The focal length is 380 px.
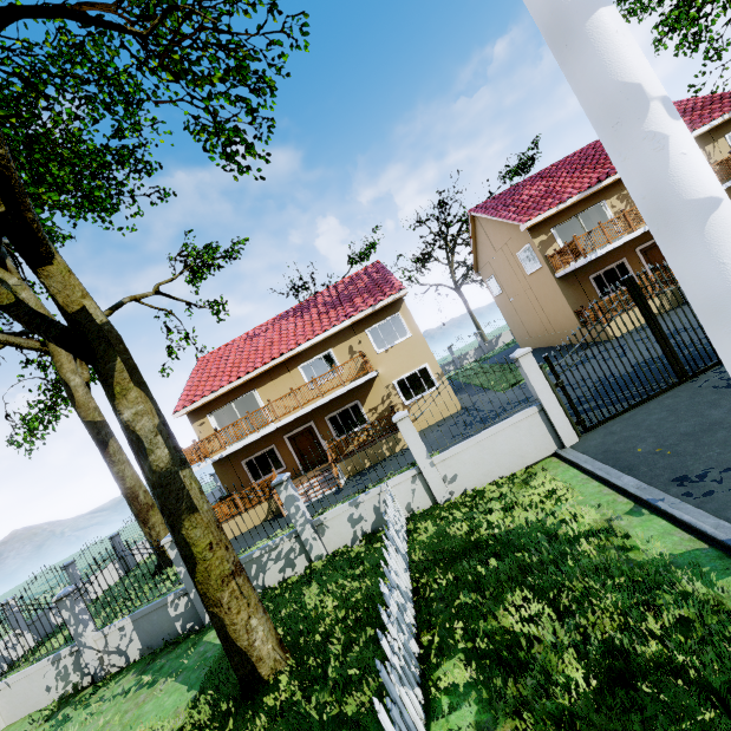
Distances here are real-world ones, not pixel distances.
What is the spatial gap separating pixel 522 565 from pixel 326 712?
10.6ft

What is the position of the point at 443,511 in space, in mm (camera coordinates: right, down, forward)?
(1764, 3310, 8551)

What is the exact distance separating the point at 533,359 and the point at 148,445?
815 centimetres

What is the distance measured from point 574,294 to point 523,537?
1619cm

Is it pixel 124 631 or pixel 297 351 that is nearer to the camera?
pixel 124 631

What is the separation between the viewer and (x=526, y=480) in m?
8.36

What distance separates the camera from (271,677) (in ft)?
19.0

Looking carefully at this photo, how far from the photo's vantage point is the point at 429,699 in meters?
4.22

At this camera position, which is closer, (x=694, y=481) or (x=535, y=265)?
(x=694, y=481)

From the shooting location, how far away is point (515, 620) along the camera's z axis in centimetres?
473

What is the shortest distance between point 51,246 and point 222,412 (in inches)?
687

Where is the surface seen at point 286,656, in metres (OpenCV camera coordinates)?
(-1.26, 4.65, 6.12)

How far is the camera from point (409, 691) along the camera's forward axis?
3.99 meters

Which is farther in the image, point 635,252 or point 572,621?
point 635,252

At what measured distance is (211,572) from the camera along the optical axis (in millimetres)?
5953

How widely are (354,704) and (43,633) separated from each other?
21054 millimetres

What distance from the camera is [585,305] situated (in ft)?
61.7

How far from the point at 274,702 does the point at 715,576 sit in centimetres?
585

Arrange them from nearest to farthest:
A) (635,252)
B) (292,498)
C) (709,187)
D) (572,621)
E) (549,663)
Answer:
1. (709,187)
2. (549,663)
3. (572,621)
4. (292,498)
5. (635,252)

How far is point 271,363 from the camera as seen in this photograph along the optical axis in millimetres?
19290

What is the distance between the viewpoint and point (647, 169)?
136 centimetres

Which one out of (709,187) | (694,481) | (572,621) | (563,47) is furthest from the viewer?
(694,481)

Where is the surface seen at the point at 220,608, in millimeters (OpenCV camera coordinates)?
(-2233, 3745, 5890)
